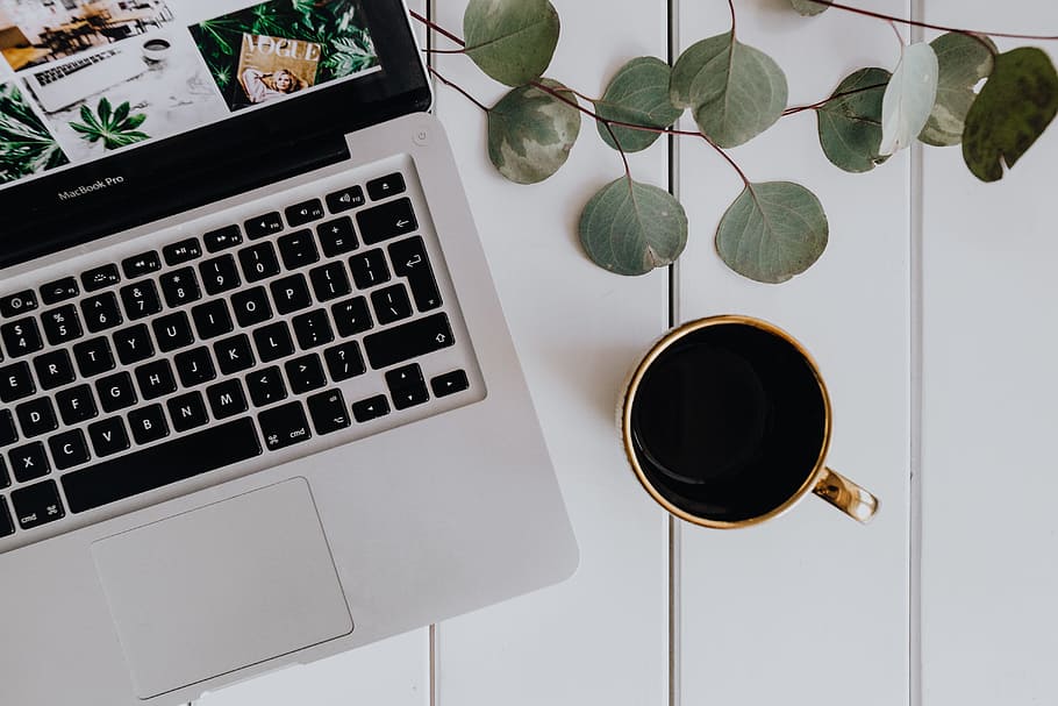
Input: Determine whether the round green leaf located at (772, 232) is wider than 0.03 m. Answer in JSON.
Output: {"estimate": true}
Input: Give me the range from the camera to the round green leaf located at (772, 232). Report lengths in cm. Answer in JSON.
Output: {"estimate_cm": 59.7}
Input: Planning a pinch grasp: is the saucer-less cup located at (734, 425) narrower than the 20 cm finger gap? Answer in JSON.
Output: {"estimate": true}
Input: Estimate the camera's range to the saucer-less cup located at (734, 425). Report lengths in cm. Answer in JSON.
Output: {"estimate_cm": 59.9}
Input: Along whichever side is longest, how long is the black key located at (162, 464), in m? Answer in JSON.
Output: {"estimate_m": 0.088}
